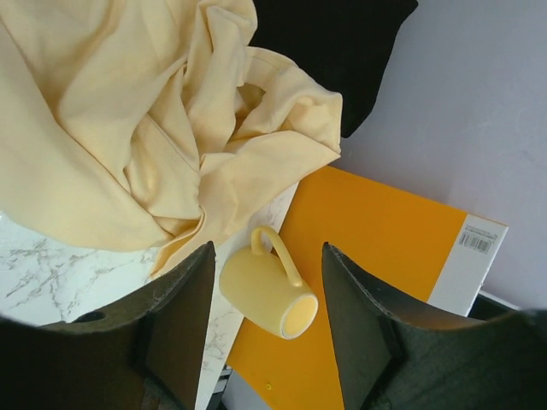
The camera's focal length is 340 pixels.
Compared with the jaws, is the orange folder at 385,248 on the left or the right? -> right
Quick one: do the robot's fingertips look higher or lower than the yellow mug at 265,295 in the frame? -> higher
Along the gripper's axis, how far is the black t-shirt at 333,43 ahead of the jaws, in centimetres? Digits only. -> 29.7
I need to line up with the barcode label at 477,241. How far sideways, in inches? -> 7.7 right
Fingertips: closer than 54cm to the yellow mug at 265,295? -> yes
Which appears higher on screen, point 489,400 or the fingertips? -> the fingertips
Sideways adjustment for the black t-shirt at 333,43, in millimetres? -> 73 right
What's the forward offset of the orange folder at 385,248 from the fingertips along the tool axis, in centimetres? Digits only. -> 12.2
